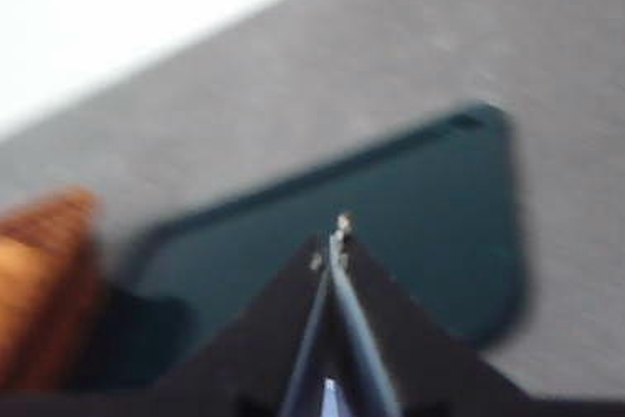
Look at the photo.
Forward gap along the gripper's pointing direction between gripper tips and the basket at (73, 316)? I need it in centimetres.
Answer: Looks like 23.1 centimeters.
What forward advance puts the fingertips level with the dark tray at (417, 212)? I need it in centimetres.
Answer: 21.3 centimeters ahead.
Lateral shift needed to align the end effector with the basket at (73, 316)? I need it in centimetres.
Answer: Something like 14.2 centimeters to the left.
Would the gripper have to move left or right to meet the dark tray at (417, 212)?
Answer: Should be right.
